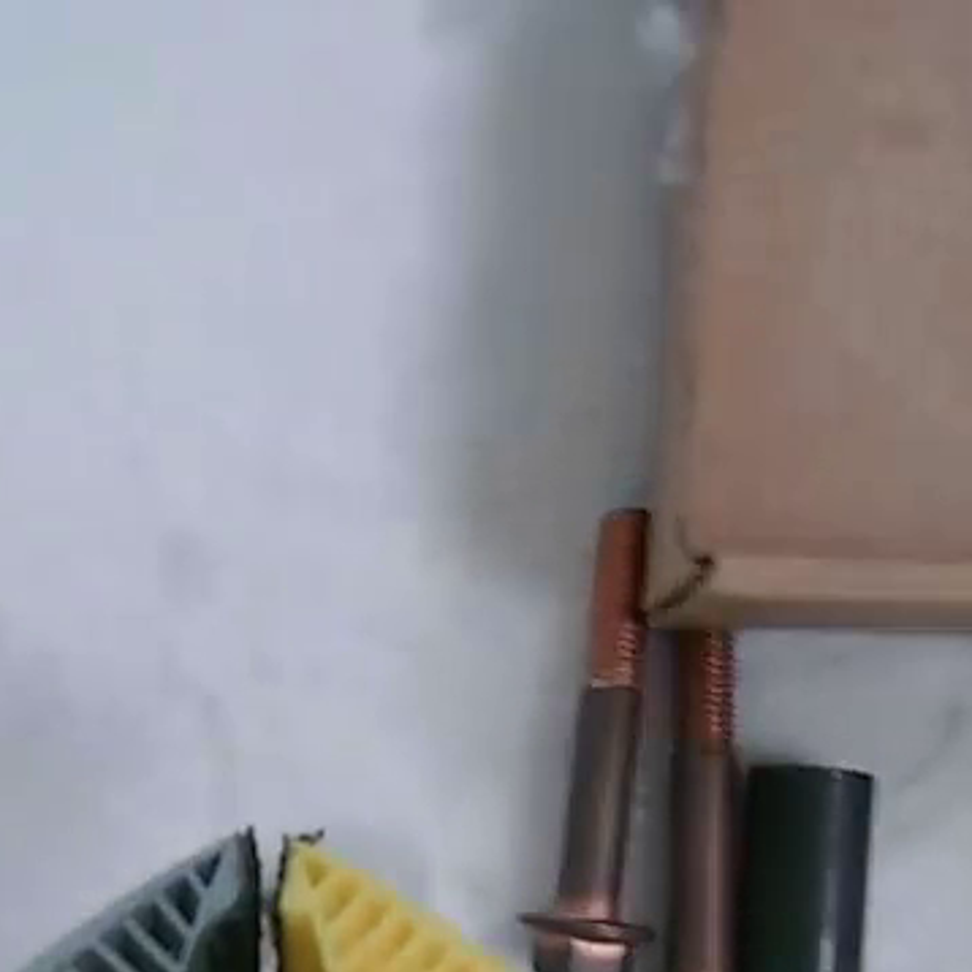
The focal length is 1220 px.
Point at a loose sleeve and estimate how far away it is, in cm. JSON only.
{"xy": [805, 883], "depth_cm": 18.1}
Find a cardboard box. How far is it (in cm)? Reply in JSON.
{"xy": [932, 585], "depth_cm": 15.6}
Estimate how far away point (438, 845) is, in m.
0.204
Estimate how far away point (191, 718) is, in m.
0.212
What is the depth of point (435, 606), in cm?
21.0
